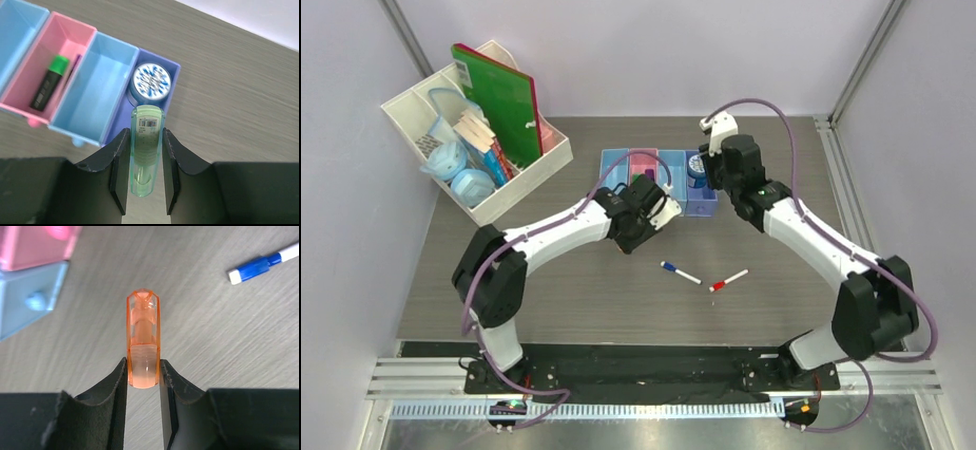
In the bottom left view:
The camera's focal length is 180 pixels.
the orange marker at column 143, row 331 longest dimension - 3.1 inches
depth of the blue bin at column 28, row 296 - 6.7 inches
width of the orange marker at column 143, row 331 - 1.0 inches
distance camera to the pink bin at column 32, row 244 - 5.5 inches
